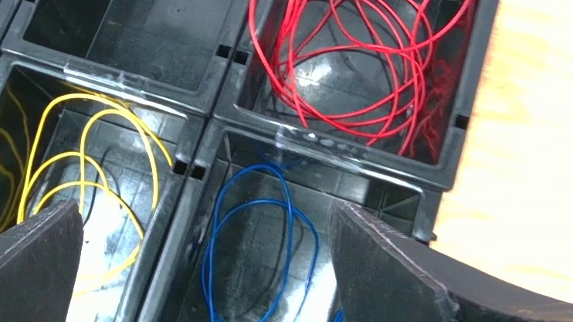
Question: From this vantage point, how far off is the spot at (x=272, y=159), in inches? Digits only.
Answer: 10.8

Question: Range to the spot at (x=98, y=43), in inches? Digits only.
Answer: 12.9

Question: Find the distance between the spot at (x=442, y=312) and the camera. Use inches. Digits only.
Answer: 3.3

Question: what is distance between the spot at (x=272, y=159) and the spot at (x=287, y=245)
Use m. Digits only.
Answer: 0.066

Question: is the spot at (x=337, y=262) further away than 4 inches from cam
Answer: yes

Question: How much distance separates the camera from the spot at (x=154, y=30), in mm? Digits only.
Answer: 335

